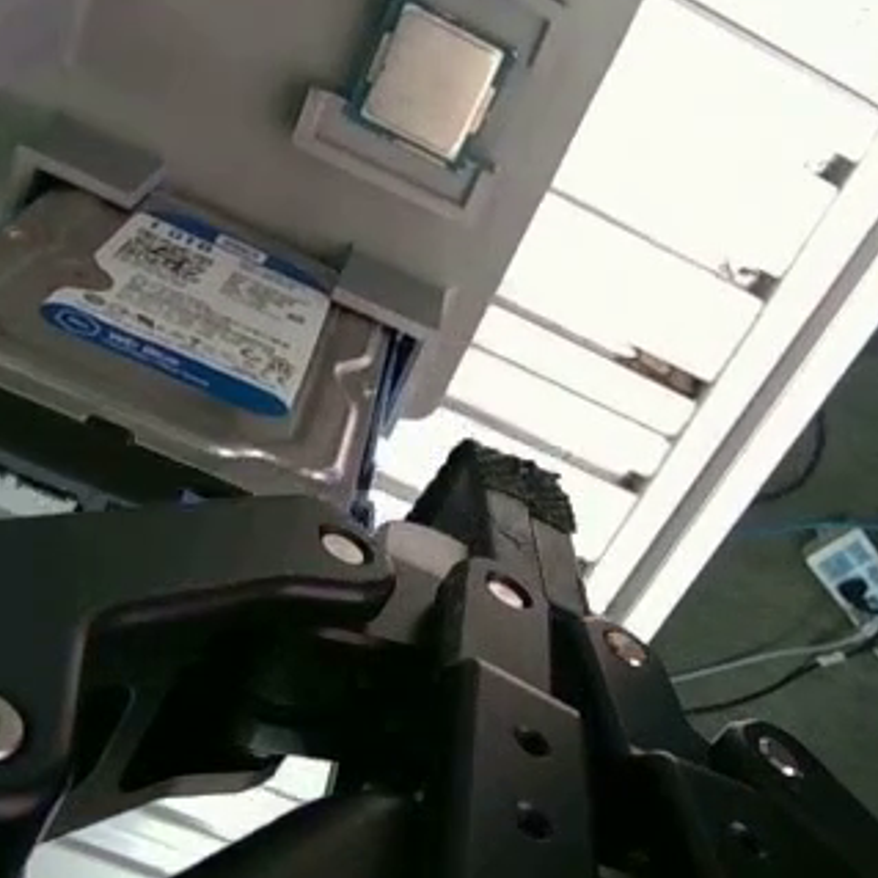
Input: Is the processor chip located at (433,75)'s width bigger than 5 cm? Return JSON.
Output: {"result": false}
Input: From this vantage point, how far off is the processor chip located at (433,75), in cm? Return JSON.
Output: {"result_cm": 30.1}
